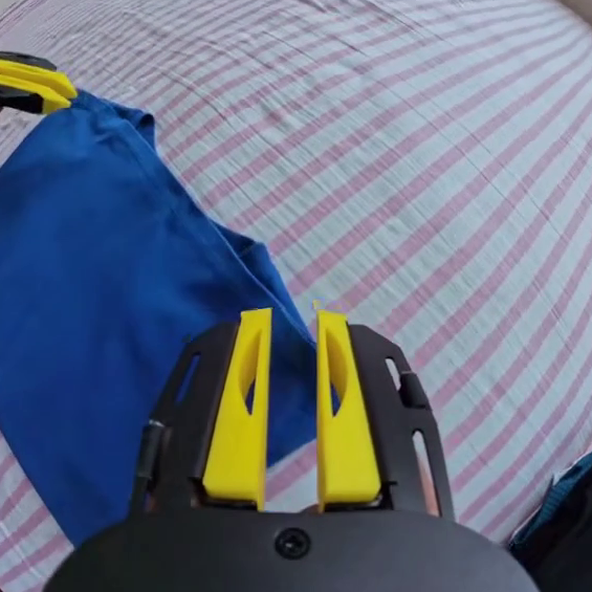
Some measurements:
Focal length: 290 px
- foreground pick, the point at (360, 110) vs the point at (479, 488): The point at (479, 488)
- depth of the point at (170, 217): 29 centimeters
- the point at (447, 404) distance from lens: 25 centimeters
